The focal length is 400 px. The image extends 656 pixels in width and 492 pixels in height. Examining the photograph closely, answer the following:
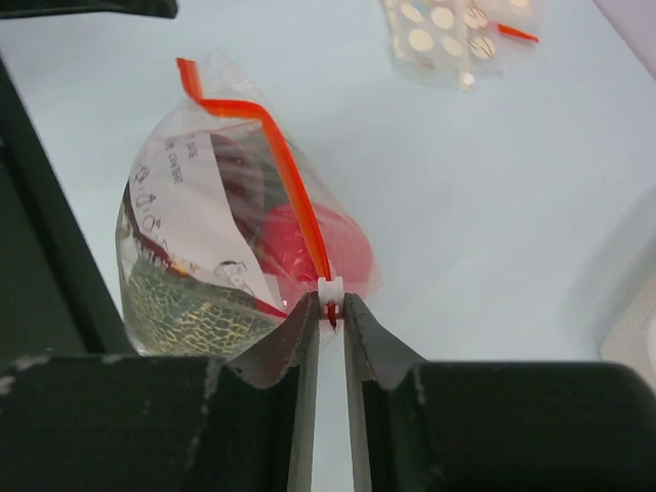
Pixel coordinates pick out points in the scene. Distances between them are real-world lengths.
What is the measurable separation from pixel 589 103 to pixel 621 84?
5.4cm

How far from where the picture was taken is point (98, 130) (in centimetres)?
37.3

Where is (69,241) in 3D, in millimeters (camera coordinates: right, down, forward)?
(-234, -6, 353)

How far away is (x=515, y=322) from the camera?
41.4 centimetres

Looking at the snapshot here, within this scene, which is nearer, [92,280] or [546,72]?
[92,280]

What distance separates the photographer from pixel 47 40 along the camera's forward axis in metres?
0.375

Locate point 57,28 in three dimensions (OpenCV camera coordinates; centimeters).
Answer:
(-26.2, -21.0, 37.8)

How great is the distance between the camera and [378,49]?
0.431 meters

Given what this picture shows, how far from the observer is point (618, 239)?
1.465ft

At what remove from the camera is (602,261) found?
0.439 metres

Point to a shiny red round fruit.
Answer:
(333, 246)

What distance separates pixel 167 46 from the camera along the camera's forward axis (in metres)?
0.394

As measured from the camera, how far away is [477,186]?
1.404 feet

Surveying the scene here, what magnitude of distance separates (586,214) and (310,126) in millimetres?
322

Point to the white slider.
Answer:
(330, 288)

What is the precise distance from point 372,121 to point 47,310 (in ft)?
1.150

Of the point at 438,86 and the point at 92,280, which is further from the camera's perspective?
the point at 438,86

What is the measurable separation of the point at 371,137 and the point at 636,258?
326mm
